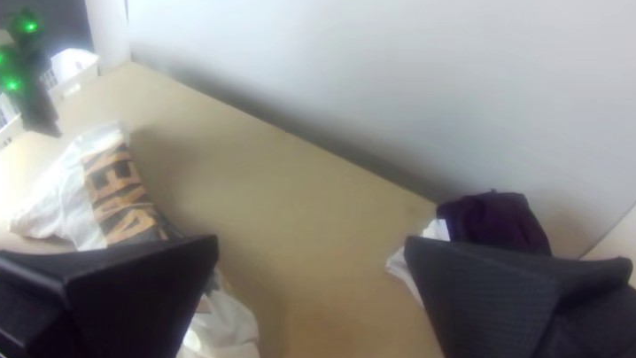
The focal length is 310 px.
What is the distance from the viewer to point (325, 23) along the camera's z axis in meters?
0.63

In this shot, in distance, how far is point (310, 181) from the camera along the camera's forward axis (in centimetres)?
54.8

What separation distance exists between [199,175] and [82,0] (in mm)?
1576

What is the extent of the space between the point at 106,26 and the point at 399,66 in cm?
144.9

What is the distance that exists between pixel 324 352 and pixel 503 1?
643mm

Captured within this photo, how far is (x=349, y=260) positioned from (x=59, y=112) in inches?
31.14

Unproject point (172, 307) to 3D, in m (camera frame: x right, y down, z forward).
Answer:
(-0.041, 0.037, 0.074)

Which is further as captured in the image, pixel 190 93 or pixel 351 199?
pixel 190 93

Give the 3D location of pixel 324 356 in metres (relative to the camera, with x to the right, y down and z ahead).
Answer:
(0.009, 0.235, 0.353)

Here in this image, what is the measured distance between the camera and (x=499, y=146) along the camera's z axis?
59.8 centimetres

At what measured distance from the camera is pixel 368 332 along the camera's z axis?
1.255 ft

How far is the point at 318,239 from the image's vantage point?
47.3 centimetres

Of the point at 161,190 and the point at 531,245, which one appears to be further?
the point at 161,190

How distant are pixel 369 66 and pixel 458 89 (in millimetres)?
205

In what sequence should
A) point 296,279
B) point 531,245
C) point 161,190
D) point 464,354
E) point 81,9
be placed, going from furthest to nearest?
point 81,9, point 161,190, point 296,279, point 531,245, point 464,354

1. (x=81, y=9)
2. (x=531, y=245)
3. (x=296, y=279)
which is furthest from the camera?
(x=81, y=9)

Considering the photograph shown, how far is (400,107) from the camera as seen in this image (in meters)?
0.68

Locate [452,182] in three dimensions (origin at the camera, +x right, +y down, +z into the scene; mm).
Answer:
(342, 10, 724)

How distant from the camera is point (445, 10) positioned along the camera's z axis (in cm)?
48.0

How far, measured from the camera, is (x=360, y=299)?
415 mm

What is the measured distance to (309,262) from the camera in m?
0.44

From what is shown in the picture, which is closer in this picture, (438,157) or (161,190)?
(161,190)

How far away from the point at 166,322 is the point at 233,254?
377mm
